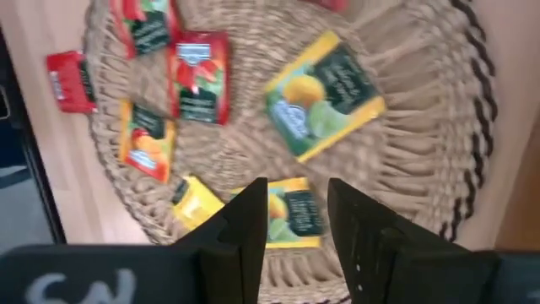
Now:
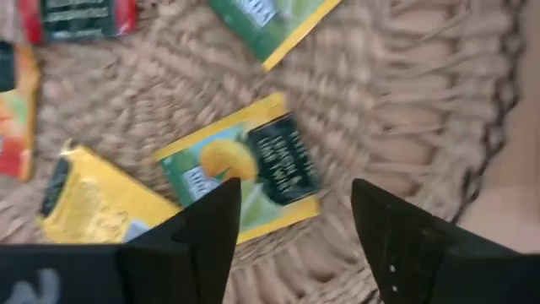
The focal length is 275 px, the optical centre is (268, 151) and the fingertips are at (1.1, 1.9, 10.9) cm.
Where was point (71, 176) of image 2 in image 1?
[188, 189]
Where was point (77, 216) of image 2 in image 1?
[189, 208]
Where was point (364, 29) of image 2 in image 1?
[367, 149]
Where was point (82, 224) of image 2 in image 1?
[191, 213]
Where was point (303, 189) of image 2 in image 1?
[313, 232]
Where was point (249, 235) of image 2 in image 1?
[278, 245]
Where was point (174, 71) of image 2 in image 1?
[247, 147]
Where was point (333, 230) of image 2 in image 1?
[330, 256]
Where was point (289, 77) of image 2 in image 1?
[315, 166]
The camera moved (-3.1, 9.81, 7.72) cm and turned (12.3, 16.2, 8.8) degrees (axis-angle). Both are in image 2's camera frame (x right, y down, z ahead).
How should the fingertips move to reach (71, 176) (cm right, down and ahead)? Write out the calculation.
Match in image 1: (188, 189)
Lens distortion: small
Without the rotation = (188, 189) rotated by (-12.3, -16.2, -8.8) degrees = (98, 284)
Parallax in y = 284 − 176 = 108 px
Pixels from centre = 284 − 151 = 133 px
Depth = (focal length × move down − pixels from centre × move ahead) ÷ parallax = (275 × 9.81 − 133 × 7.72) ÷ 108 = (2697.75 − 1026.76) ÷ 108 = 1670.99 ÷ 108 = 15.5 cm
Right of the camera = (x − centre x) × depth ÷ focal length = (71 − 268) × 15.5 ÷ 275 = -11.1 cm
Down from the camera = (y − centre y) × depth ÷ focal length = (176 − 151) × 15.5 ÷ 275 = 1.4 cm
Offset = (right, down, depth) − fingertips = (-11.1, 1.4, 15.5) − (1.1, 1.9, 10.9) = (-12.2, -0.5, 4.6) cm
Between the fingers? no
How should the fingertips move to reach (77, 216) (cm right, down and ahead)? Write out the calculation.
Match in image 1: (189, 208)
Lens distortion: small
Without the rotation = (189, 208) rotated by (-12.3, -16.2, -8.8) degrees = (101, 308)
Parallax in y = 308 − 216 = 92 px
Pixels from centre = 308 − 151 = 157 px
Depth = (focal length × move down − pixels from centre × move ahead) ÷ parallax = (275 × 9.81 − 157 × 7.72) ÷ 92 = (2697.75 − 1212.04) ÷ 92 = 1485.71 ÷ 92 = 16.1 cm
Right of the camera ≈ -11.3 cm
Down from the camera ≈ 3.9 cm
Offset = (right, down, depth) − fingertips = (-11.3, 3.9, 16.1) − (1.1, 1.9, 10.9) = (-12.4, 2.0, 5.2) cm
Between the fingers? no
